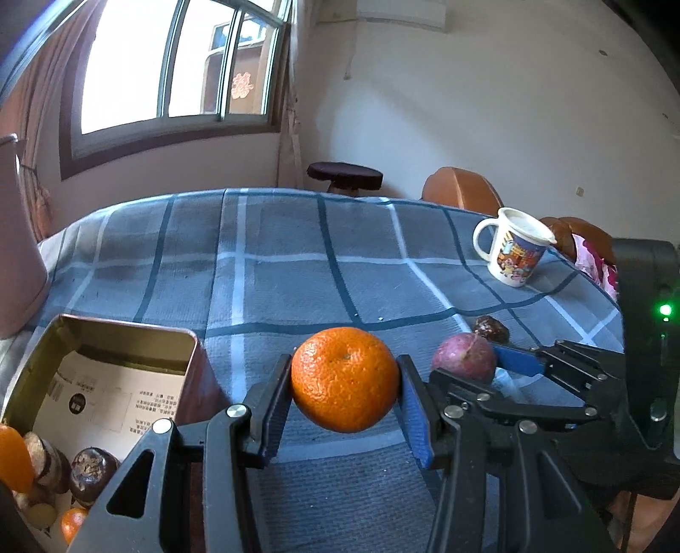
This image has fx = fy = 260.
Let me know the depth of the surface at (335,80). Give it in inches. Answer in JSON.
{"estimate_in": 72.3}
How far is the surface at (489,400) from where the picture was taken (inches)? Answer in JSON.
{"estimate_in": 4.2}
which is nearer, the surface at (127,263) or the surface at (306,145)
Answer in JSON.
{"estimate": "surface at (127,263)"}
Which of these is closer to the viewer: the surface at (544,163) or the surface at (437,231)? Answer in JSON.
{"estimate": "surface at (437,231)"}
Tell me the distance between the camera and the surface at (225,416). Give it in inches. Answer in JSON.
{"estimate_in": 2.8}
